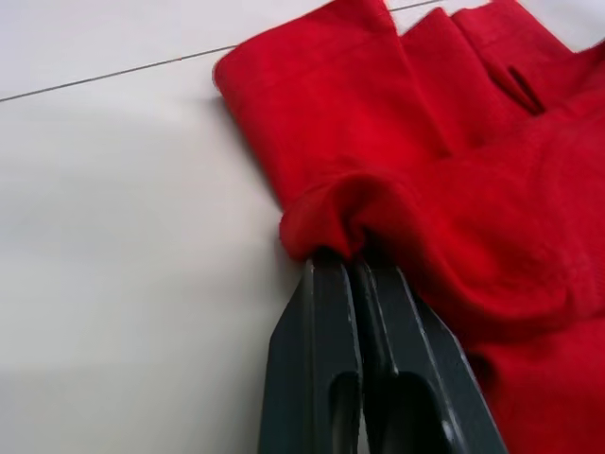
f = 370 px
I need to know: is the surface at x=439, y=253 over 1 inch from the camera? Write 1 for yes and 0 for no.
1
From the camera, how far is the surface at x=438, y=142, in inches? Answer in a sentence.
It's 4.7 inches away.
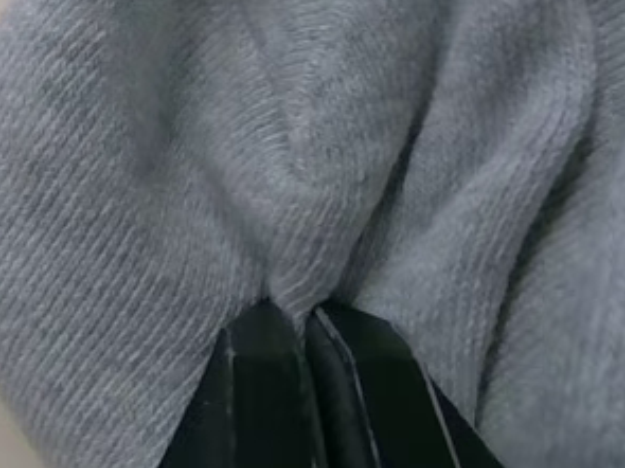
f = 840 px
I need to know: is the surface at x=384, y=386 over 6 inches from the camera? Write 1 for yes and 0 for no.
0
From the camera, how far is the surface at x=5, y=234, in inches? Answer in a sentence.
It's 3.5 inches away.
